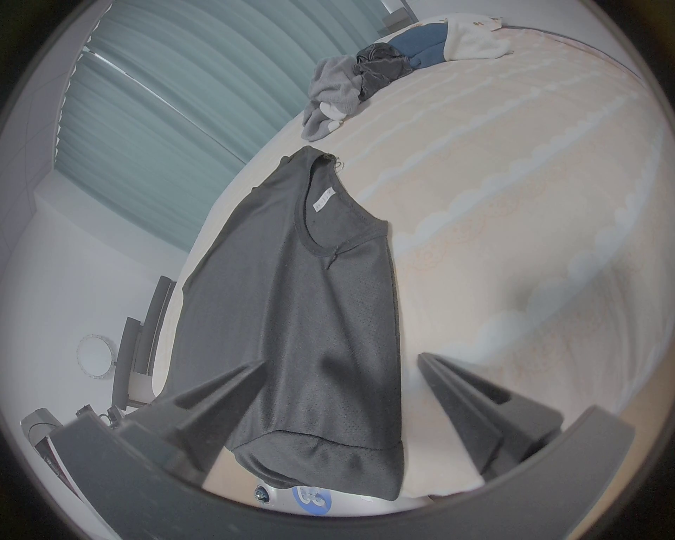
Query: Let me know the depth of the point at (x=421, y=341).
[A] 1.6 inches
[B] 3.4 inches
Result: B
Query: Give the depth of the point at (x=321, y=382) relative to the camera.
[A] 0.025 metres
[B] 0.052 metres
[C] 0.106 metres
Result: C
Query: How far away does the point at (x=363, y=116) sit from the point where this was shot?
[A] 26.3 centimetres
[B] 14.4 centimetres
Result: A
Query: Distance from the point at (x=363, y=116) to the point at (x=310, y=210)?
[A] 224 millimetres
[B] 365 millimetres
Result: A
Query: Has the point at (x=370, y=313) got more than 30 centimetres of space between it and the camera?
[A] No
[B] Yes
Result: A
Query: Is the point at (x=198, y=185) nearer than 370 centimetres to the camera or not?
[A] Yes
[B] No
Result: A
